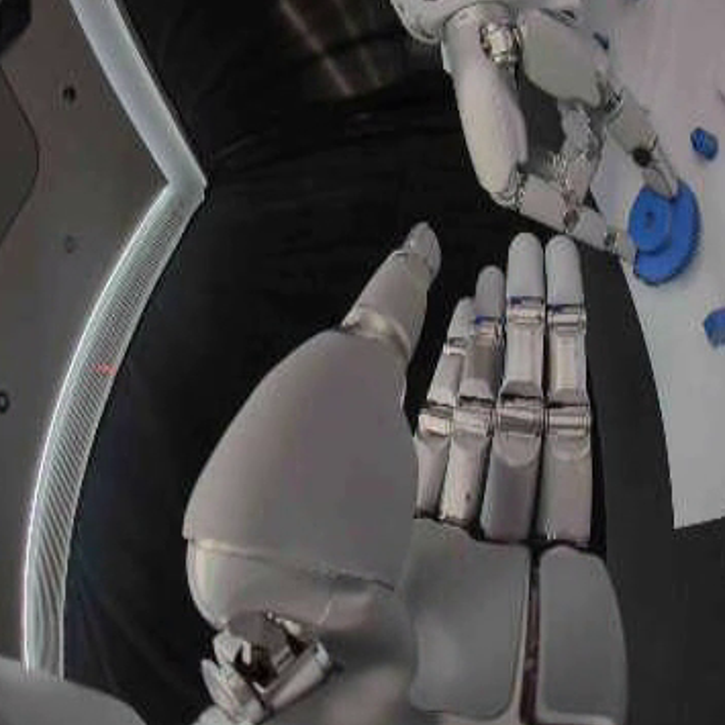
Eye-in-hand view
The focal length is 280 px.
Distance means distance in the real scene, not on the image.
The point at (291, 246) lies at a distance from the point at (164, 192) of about 0.89 m.
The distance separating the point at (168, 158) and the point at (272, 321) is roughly 1.08 m.
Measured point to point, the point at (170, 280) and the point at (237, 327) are 0.68 m apart.
